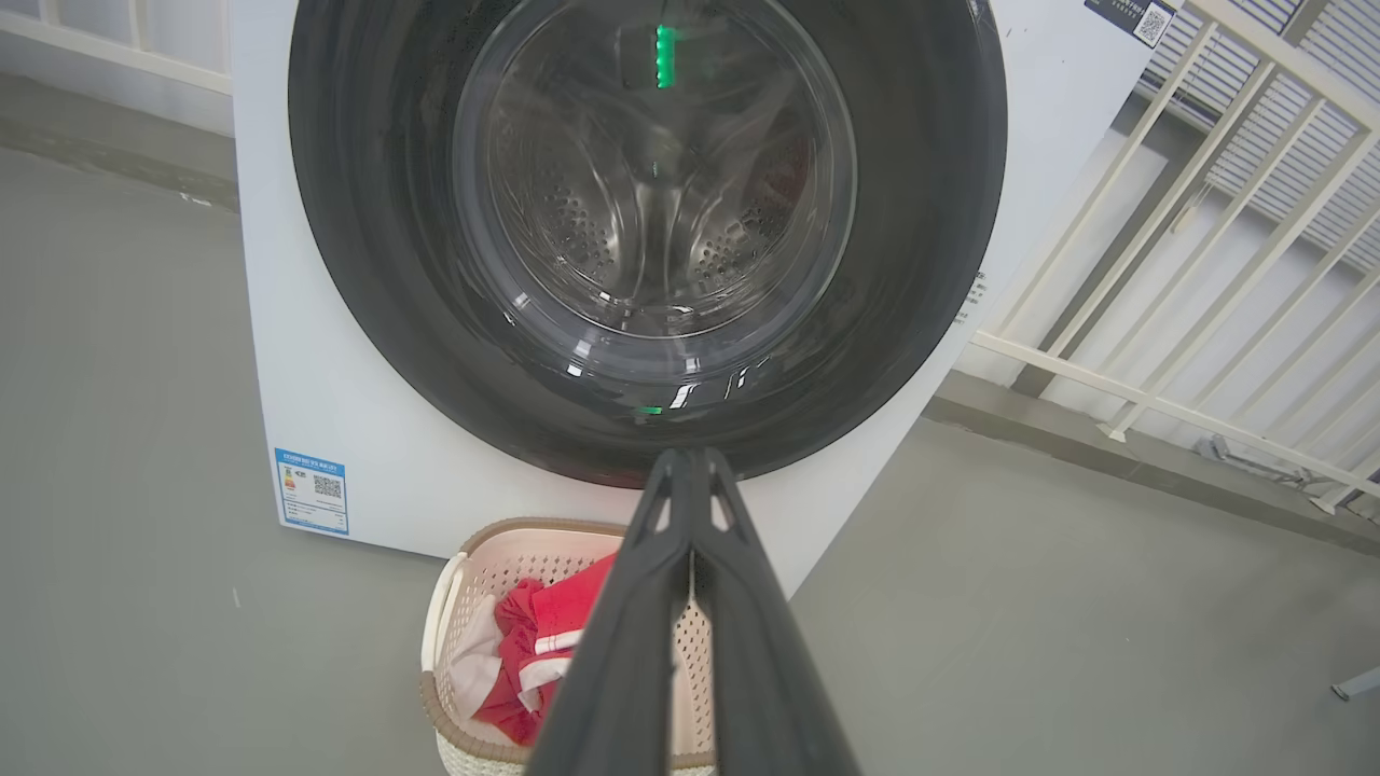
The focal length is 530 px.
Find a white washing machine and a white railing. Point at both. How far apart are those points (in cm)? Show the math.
White washing machine: at (620, 213), depth ≈ 44.3 cm
White railing: at (1147, 395), depth ≈ 150.6 cm
Offset across the image ≈ 140.9 cm
Depth offset = 150.6 - 44.3 = 106.3 cm
Total distance = √(offset across the image² + depth offset²) = √(140.9² + 106.3²) = 176.5 cm
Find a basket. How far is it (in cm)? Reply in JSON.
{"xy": [539, 548], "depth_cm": 55.7}
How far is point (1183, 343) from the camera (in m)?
1.44
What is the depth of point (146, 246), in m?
0.91
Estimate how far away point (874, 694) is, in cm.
67.6
